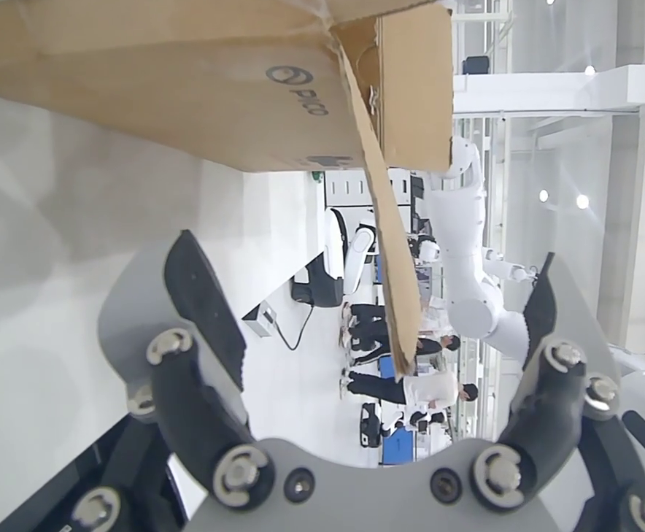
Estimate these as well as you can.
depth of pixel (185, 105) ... 0.18 metres
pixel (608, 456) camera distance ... 0.07 metres
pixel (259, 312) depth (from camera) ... 1.81 metres
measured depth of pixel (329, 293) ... 2.46 metres
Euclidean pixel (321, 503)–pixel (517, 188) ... 6.87 metres
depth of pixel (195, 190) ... 0.32 metres
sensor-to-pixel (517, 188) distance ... 5.79 metres
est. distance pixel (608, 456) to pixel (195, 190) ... 0.33 metres
